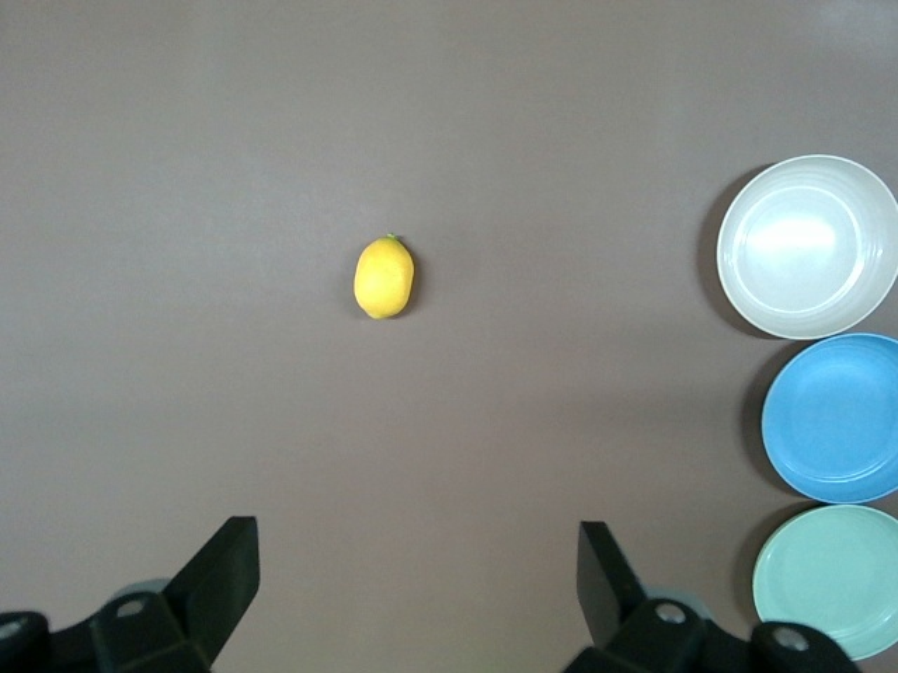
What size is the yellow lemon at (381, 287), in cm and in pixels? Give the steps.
Real size ≈ 9.3 cm
Opposite edges: (376, 319), (391, 235)
Size in the image = sqrt((391 - 376)^2 + (319 - 235)^2) = 85 px
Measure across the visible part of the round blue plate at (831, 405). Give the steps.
Real size ≈ 19.3 cm
Opposite edges: (829, 338), (829, 502)
Size in the image = 502 - 338 = 164 px
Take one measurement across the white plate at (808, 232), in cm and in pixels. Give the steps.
Real size ≈ 19.8 cm
Opposite edges: (807, 156), (807, 338)
Size in the image = 338 - 156 = 182 px
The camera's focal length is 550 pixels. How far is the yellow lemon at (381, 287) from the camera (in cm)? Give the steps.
Depth = focal length * real size / size in the image = 550 * 9.3 / 85 = 60.2 cm
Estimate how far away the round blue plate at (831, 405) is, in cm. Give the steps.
Depth = focal length * real size / size in the image = 550 * 19.3 / 164 = 64.7 cm
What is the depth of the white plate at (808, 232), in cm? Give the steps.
Depth = focal length * real size / size in the image = 550 * 19.8 / 182 = 59.8 cm
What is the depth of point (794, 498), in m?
0.647
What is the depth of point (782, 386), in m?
0.618
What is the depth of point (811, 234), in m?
0.599
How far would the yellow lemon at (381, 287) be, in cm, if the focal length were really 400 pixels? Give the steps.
Depth = focal length * real size / size in the image = 400 * 9.3 / 85 = 43.8 cm
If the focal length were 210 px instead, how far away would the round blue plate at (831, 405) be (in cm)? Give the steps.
Depth = focal length * real size / size in the image = 210 * 19.3 / 164 = 24.7 cm
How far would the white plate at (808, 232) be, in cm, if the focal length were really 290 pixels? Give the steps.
Depth = focal length * real size / size in the image = 290 * 19.8 / 182 = 31.5 cm
